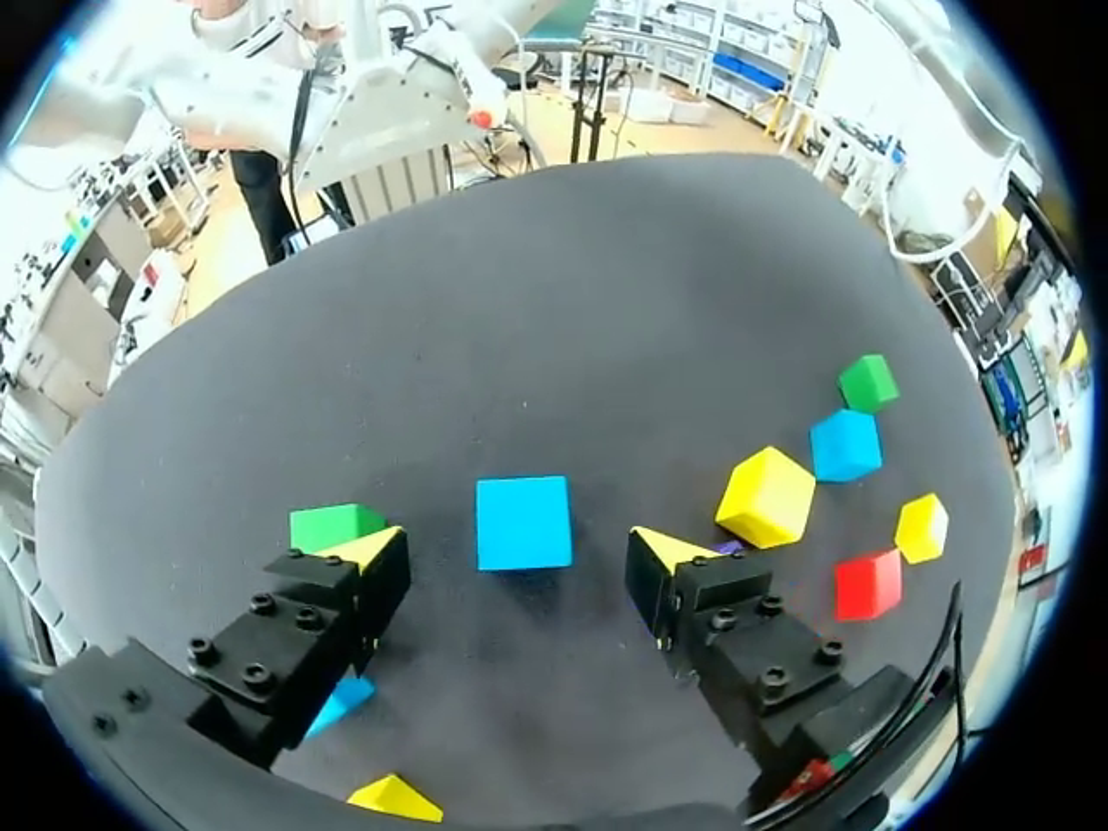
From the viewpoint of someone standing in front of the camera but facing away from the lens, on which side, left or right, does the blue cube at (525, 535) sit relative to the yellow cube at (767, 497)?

left

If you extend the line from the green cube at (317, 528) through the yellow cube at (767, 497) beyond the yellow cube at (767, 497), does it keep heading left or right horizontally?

right

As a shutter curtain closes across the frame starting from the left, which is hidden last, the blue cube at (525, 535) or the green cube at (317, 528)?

the blue cube

